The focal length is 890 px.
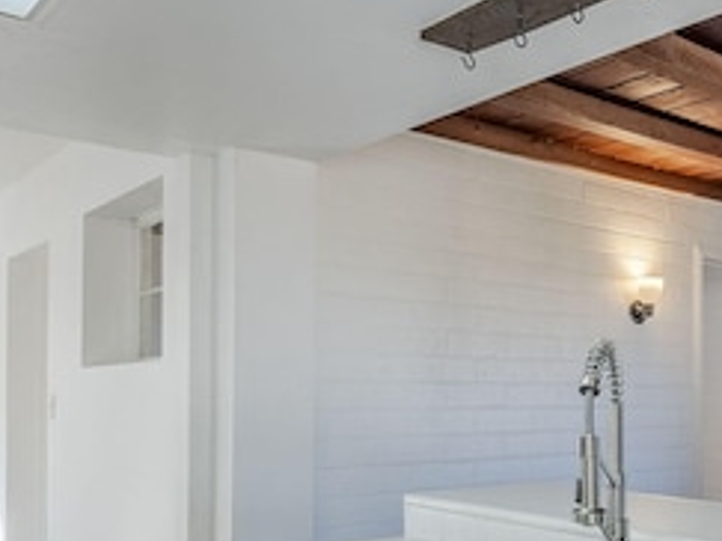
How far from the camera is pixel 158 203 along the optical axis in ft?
13.0

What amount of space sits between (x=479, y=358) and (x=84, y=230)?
6.07 ft

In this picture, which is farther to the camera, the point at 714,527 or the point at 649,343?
the point at 649,343

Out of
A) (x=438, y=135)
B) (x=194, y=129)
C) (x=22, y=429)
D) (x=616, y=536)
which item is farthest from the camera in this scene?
(x=22, y=429)

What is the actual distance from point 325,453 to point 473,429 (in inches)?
26.3

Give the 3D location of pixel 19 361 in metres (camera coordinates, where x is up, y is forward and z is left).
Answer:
(-0.54, 5.36, 1.81)

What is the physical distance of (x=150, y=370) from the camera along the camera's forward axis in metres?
3.54

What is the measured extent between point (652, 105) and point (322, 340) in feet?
5.09

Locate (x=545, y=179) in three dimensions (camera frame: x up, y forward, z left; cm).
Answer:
(40, 401, -84)

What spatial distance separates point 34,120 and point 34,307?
2.75 meters

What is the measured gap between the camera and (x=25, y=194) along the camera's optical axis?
5.18 meters

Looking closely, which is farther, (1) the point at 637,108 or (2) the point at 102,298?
(2) the point at 102,298

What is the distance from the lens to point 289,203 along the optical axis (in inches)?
129

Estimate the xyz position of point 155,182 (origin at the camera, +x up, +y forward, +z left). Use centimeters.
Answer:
(31, 368, 73)

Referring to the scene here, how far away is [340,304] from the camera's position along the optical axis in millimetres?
3378

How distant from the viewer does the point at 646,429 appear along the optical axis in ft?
13.7

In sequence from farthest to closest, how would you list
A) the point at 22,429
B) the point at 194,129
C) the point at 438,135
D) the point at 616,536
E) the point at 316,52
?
the point at 22,429
the point at 438,135
the point at 194,129
the point at 316,52
the point at 616,536

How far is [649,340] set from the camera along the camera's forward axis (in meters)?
4.25

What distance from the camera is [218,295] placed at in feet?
10.6

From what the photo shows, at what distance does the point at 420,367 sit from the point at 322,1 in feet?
5.87

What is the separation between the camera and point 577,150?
158 inches

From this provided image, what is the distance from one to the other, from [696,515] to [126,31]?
170 centimetres
